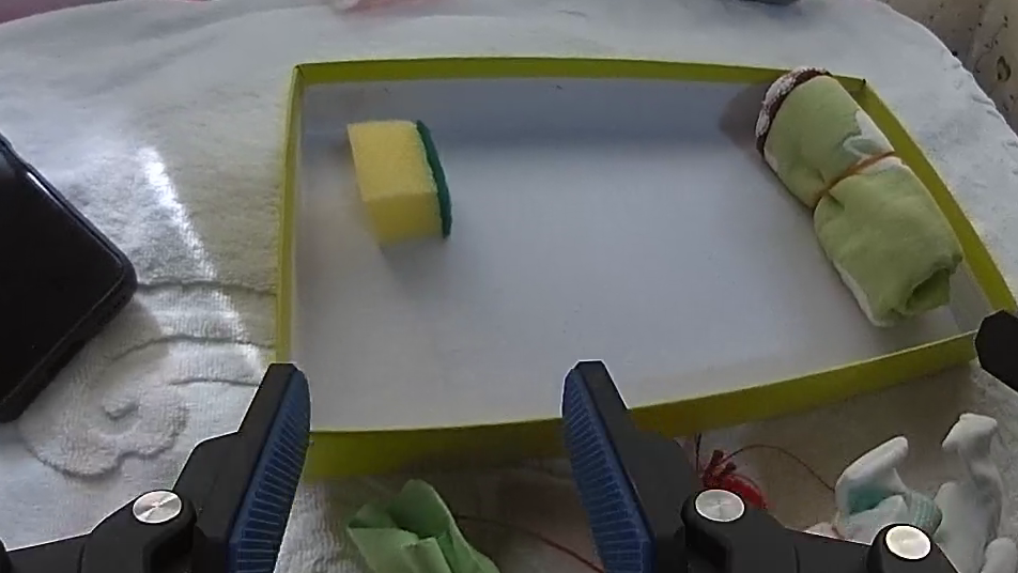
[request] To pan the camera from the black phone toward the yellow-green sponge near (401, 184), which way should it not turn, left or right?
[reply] Left.
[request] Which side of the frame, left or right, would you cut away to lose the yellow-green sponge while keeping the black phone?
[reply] Right.
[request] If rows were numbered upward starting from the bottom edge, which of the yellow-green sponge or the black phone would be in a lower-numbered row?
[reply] The black phone.
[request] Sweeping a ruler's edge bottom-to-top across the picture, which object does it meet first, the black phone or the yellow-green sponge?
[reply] The black phone.
